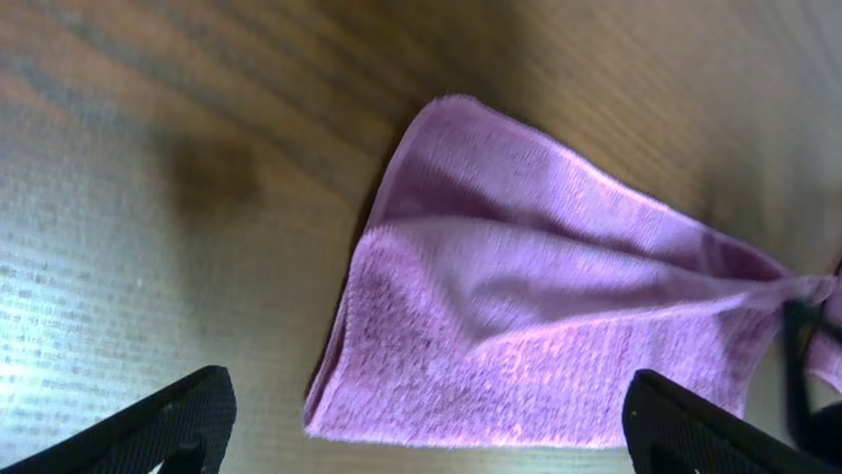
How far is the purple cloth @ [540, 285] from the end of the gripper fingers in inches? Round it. 5 inches
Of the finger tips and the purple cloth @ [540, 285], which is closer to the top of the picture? the purple cloth @ [540, 285]
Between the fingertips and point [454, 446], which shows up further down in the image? point [454, 446]
